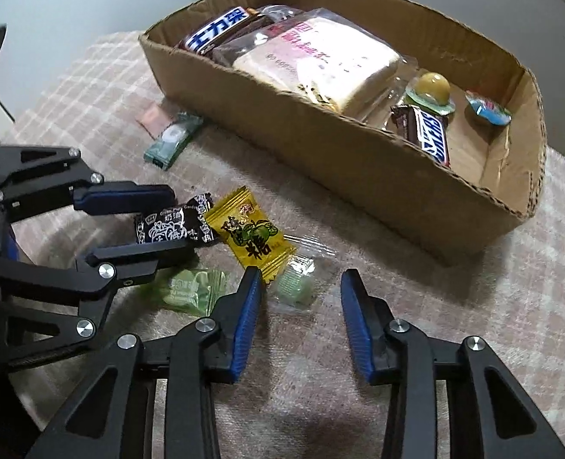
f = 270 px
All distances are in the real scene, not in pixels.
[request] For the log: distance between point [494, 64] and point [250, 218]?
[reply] about 22.1cm
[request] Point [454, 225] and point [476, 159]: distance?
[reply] about 9.1cm
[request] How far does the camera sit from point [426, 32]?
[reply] about 14.9cm
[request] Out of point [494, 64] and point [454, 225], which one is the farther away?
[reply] point [494, 64]
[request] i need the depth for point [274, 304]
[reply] about 12.5cm
